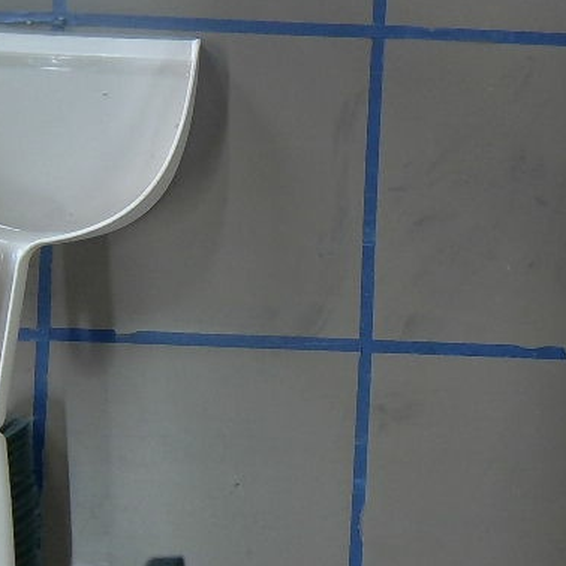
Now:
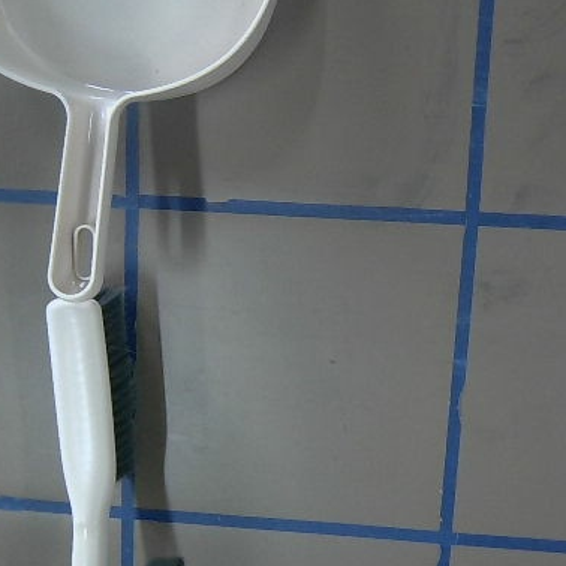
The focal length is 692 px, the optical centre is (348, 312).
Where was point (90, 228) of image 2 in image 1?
out of view
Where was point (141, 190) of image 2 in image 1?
[52, 324]
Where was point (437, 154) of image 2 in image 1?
[332, 288]
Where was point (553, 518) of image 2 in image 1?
out of view
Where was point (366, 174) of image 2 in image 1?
[266, 306]
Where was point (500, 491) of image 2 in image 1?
out of view
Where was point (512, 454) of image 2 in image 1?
out of view
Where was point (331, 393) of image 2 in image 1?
[236, 516]
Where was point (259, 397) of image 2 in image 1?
[165, 522]
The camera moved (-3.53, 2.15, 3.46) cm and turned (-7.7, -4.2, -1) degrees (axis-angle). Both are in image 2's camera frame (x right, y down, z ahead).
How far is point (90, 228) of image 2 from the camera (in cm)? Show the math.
In image 1: out of view, so can't triangulate
Estimated depth ≈ 42.8 cm
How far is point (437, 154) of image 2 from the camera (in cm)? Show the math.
In image 1: (332, 288)
Lens distortion: small
With the camera's turn undone = (332, 288) rotated by (7.7, 4.2, 1) degrees = (384, 194)
Parallax in x = 384 − 437 = -53 px
Pixels from centre = 384 − 348 = 36 px
Depth = (focal length × move right − pixels from centre × move ahead) / parallax = (692 × (-3.53) − 36 × 3.46) / (-53) = (-2442.76 − 124.56) / (-53) = -2567.32 / (-53) = 48.4 cm
